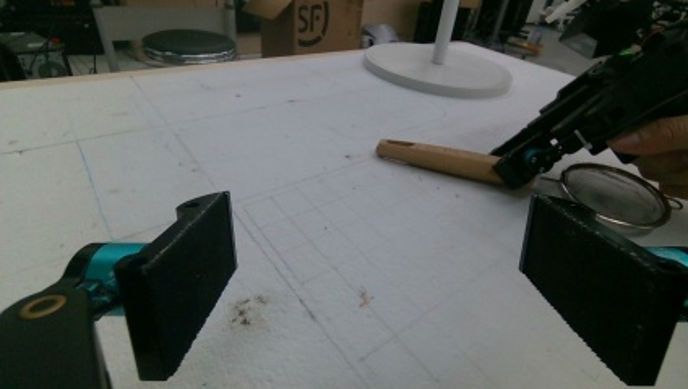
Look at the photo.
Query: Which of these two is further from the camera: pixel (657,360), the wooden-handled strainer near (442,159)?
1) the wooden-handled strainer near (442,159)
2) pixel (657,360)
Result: 1)
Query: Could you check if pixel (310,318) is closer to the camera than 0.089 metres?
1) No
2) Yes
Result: 1)
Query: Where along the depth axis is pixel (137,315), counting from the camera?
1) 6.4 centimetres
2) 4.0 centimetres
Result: 1)
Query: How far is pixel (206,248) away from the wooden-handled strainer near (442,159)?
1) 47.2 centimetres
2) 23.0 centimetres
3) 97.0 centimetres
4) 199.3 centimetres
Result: 2)
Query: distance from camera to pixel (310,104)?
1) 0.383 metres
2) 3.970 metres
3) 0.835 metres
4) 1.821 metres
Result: 1)
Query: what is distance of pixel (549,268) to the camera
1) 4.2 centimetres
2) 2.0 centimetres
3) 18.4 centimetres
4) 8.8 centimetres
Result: 4)
